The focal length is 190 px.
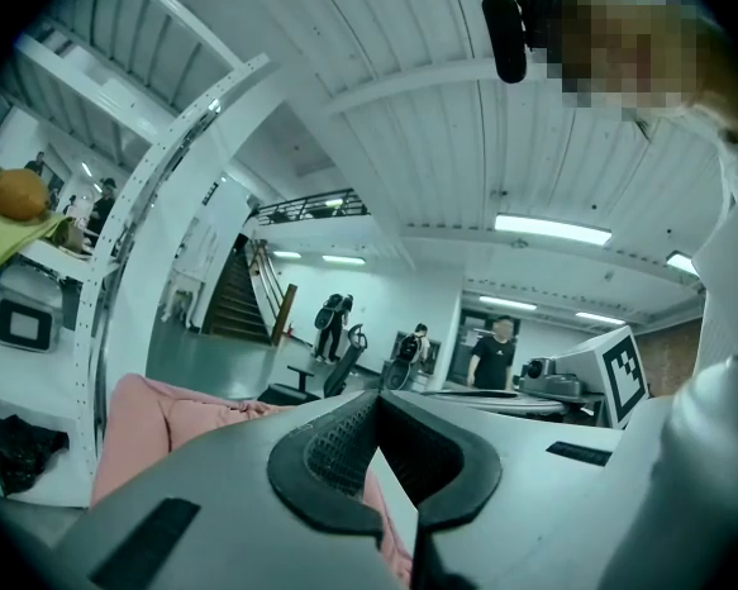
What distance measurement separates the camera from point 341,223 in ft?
11.297

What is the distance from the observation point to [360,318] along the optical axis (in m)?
3.869

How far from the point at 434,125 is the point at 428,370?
3371 millimetres

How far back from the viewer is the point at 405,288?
12.326 ft

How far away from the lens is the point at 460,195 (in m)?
1.930

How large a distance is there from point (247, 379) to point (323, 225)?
2.964m

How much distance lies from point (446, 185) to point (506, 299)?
2.729 m

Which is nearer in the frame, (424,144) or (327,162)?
(424,144)

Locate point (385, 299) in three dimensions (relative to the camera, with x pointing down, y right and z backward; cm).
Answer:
(8.9, 33.1, -382.1)

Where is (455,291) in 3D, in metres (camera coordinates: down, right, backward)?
(-0.064, 1.632, -3.442)

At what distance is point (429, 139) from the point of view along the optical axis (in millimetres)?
1426

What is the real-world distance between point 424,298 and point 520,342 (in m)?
3.106

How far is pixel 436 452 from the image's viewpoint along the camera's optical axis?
0.059m

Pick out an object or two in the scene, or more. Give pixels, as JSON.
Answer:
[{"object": "staircase", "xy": [237, 296]}, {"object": "pink chair", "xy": [167, 424]}]

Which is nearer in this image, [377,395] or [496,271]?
[377,395]

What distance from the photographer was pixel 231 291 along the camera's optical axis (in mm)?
2989

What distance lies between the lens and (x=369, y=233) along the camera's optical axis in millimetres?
3231

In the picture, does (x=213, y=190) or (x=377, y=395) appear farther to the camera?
(x=213, y=190)
